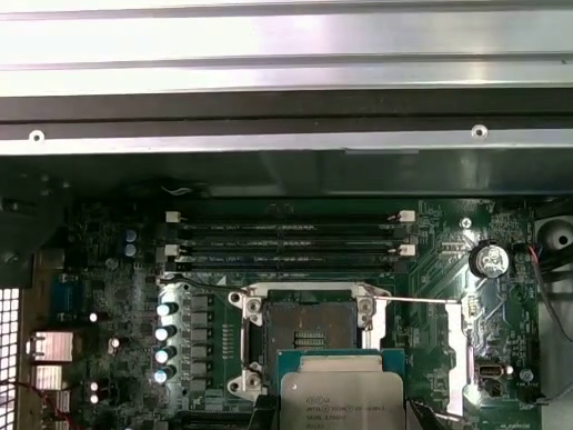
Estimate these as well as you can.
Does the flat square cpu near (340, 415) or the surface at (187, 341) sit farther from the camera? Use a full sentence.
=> Comparing the flat square cpu near (340, 415) with the surface at (187, 341), the object at greater depth is the surface at (187, 341).
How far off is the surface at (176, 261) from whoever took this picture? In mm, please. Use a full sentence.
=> From the viewpoint of this photo, the surface at (176, 261) is 276 millimetres away.
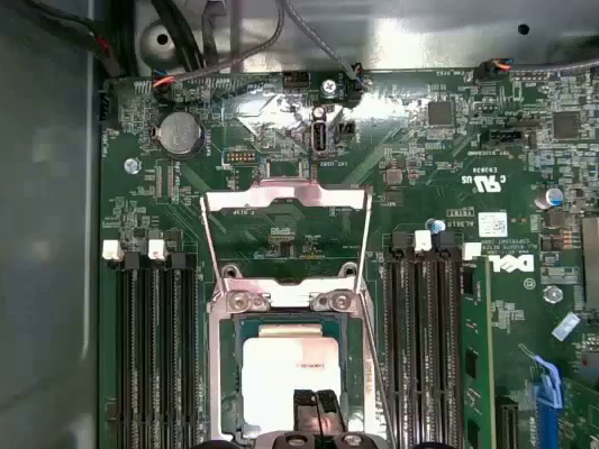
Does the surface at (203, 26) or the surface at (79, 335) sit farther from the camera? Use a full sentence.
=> Comparing the surface at (203, 26) with the surface at (79, 335), the object at greater depth is the surface at (203, 26).
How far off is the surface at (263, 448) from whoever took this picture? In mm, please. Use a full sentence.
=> From the viewpoint of this photo, the surface at (263, 448) is 102 millimetres away.
